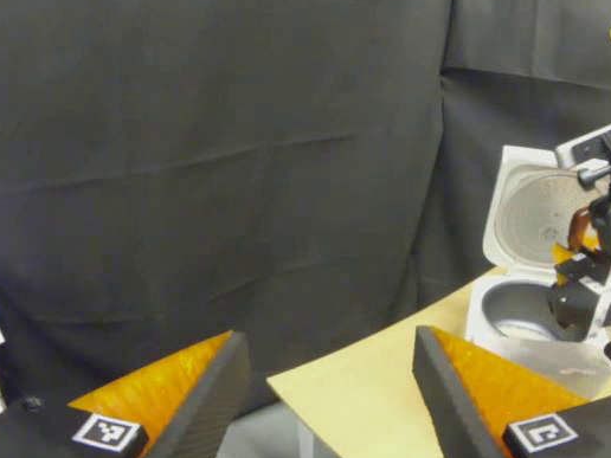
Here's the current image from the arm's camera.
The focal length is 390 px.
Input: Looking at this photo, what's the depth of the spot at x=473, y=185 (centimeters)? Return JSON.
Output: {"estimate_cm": 113.3}
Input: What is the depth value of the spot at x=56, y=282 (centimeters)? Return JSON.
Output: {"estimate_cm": 66.9}
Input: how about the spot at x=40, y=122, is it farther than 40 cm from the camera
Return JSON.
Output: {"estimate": true}
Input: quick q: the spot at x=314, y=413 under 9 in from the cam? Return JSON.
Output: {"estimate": false}
